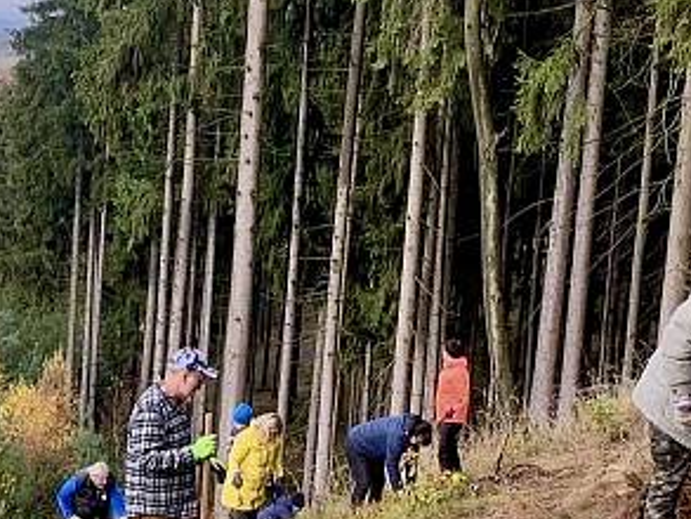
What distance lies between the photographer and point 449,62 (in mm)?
18279

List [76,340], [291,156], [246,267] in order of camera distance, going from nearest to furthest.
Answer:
[246,267]
[291,156]
[76,340]

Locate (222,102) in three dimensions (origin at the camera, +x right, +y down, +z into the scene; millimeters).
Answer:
(-2534, -3274, 27105)

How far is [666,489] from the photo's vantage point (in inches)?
246

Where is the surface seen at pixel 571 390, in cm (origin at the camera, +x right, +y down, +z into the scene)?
(298, 172, 1616)

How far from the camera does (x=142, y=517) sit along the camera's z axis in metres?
7.72

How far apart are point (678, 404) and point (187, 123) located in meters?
23.4

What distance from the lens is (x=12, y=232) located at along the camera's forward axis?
4431 centimetres

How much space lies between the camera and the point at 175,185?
3146 centimetres

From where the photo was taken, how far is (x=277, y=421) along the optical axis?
1156 cm

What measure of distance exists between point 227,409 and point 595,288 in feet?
41.6

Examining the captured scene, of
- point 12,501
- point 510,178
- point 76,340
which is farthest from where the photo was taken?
point 76,340

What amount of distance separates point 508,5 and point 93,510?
10494mm

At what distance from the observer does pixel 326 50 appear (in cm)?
2529

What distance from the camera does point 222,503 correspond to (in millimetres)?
12331

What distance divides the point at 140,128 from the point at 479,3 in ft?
47.4

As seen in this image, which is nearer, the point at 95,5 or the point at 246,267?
the point at 246,267

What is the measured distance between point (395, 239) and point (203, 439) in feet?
56.4

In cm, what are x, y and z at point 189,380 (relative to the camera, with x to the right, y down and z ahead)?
(-93, 74, 765)

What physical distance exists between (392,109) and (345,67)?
1381mm

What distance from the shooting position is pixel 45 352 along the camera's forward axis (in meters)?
44.8

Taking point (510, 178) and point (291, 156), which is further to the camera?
point (291, 156)

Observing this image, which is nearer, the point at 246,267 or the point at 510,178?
the point at 246,267
